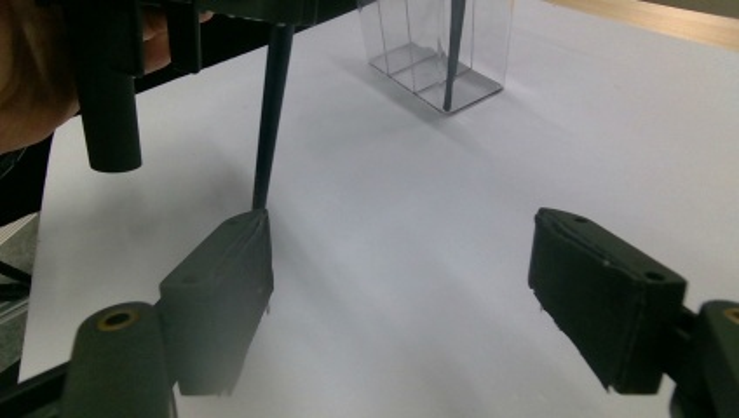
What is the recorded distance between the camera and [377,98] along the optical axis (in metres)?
0.32

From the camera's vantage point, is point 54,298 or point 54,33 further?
point 54,298

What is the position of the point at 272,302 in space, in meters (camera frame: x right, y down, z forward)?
(-0.051, 0.049, 0.199)

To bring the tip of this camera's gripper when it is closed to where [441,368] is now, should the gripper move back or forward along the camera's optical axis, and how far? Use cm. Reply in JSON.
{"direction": "forward", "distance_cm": 4.9}

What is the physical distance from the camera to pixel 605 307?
75 mm

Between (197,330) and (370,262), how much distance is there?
14.7 centimetres

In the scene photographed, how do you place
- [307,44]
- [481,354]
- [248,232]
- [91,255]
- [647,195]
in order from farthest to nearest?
[307,44] → [91,255] → [647,195] → [481,354] → [248,232]

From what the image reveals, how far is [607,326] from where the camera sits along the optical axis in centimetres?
7.4

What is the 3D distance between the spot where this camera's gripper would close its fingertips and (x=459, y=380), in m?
0.08

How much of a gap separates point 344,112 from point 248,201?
0.11m

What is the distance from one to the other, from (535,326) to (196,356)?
5.83 inches

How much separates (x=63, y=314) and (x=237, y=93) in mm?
237

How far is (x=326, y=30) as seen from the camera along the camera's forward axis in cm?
43.8

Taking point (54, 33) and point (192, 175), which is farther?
point (192, 175)

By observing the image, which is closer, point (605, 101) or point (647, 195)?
point (647, 195)

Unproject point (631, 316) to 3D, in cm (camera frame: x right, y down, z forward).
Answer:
(4.8, 2.0, 6.8)

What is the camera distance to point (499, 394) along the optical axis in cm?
15.0

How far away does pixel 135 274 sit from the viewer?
0.753ft

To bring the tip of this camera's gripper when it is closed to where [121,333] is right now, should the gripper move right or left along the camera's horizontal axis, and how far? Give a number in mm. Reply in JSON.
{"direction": "left", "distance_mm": 44}

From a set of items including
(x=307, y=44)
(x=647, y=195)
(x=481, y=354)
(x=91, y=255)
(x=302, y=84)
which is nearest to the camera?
(x=481, y=354)

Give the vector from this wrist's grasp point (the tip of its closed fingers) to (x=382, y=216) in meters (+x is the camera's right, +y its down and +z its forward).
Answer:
(-0.001, -0.002, 0.113)

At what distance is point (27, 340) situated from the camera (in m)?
0.21

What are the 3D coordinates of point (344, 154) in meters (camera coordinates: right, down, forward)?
(-0.018, -0.039, 0.273)

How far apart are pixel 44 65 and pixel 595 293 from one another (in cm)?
24.6

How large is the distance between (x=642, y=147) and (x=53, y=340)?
0.36 m

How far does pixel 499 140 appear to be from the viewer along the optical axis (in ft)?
0.84

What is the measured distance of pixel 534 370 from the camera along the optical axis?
0.506ft
